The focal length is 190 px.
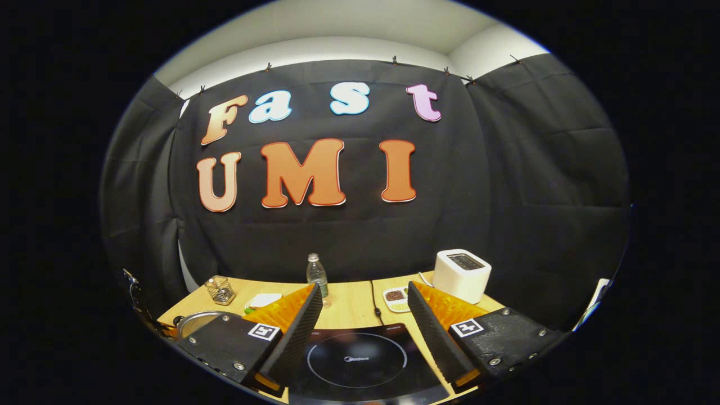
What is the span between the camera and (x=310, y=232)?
2.401 feet

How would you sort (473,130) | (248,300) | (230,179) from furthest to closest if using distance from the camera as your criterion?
(473,130), (230,179), (248,300)

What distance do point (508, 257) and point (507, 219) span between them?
229 millimetres

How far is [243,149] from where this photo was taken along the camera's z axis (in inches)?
26.04

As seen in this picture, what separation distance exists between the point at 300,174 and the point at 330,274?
0.516m

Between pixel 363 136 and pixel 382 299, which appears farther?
pixel 363 136

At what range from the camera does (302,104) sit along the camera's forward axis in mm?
679

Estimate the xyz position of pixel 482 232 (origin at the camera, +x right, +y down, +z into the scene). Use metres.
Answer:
(0.689, 0.156, 0.827)

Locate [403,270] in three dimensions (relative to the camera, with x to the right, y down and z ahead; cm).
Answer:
(20.5, 34.0, 79.2)

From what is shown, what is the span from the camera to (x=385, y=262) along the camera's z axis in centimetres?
78.0

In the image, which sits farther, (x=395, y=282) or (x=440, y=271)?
(x=395, y=282)

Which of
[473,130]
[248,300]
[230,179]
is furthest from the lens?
[473,130]

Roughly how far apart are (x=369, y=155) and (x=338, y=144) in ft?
0.468

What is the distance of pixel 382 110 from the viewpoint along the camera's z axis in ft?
2.386

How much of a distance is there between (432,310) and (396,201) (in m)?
0.694

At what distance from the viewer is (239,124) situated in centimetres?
64.3

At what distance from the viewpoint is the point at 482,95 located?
70.4 centimetres

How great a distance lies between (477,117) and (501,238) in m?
0.832

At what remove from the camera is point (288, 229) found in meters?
0.719

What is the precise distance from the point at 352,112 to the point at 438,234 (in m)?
0.769

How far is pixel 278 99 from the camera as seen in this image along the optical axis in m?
0.666

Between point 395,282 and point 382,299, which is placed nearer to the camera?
point 382,299

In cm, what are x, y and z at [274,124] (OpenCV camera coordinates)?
(-39.4, -43.1, 67.1)
